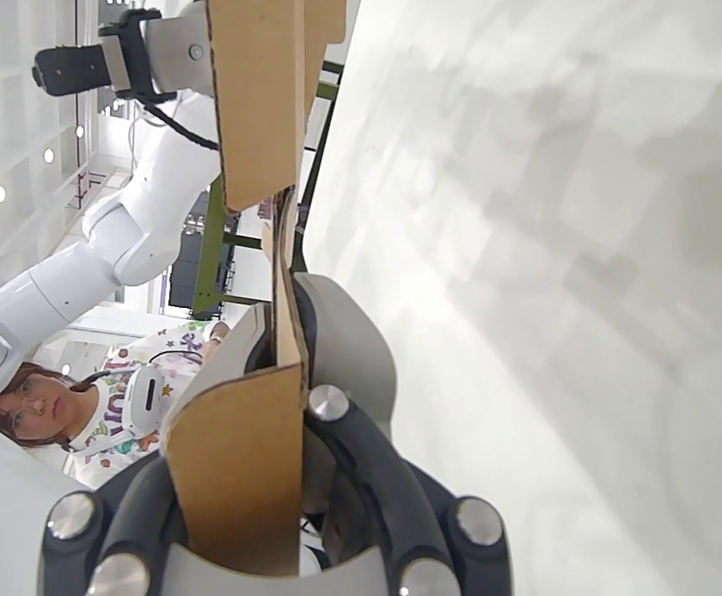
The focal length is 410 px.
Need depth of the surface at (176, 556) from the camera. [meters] Approx. 0.06 m.
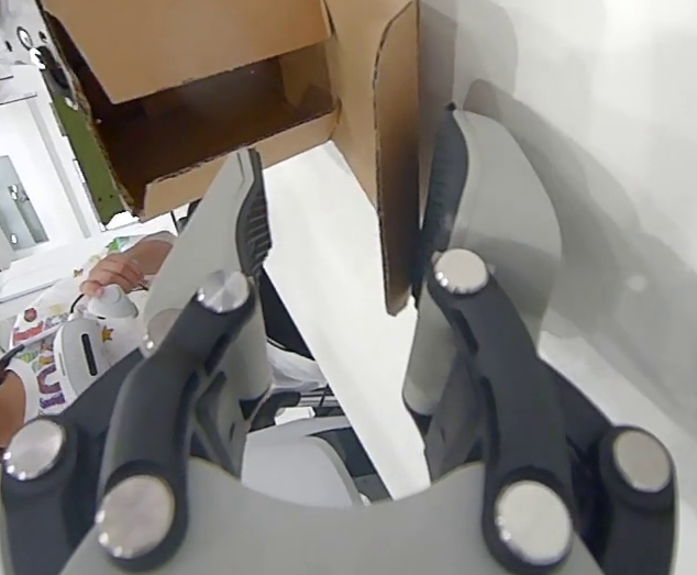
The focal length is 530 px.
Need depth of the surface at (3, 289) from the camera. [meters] Approx. 5.91 m.
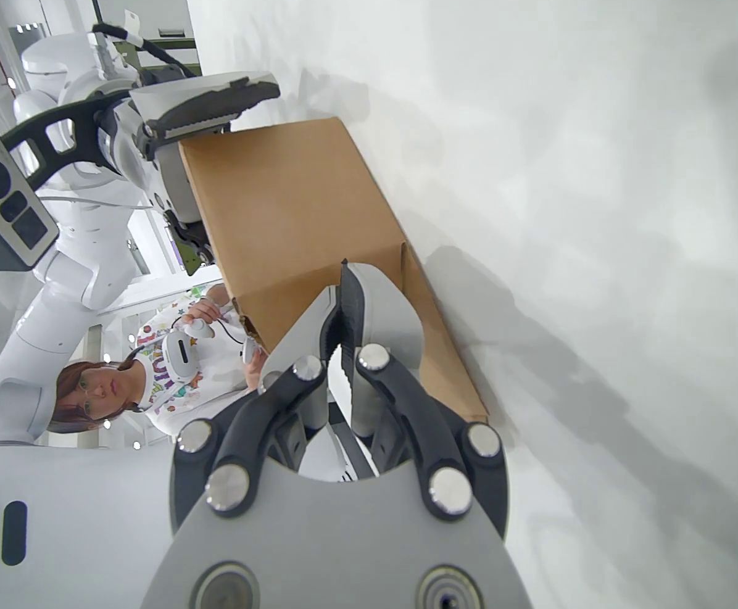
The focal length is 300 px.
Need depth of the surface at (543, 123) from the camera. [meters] Approx. 0.07 m.
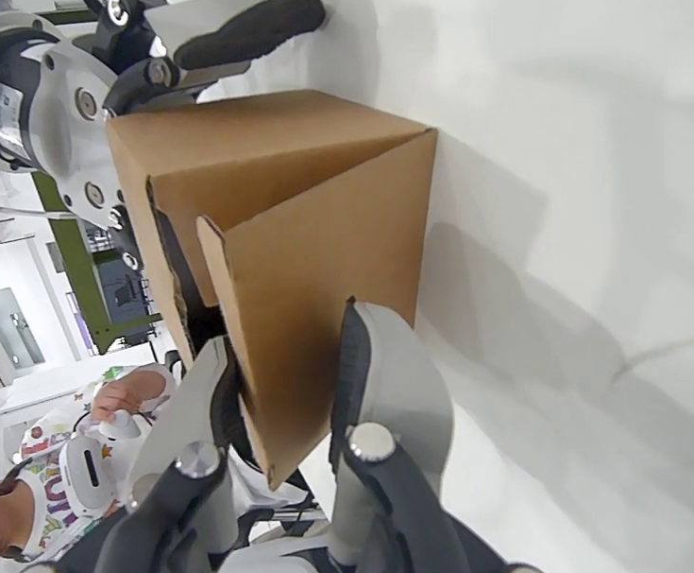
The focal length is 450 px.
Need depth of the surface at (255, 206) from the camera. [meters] Approx. 0.12 m.
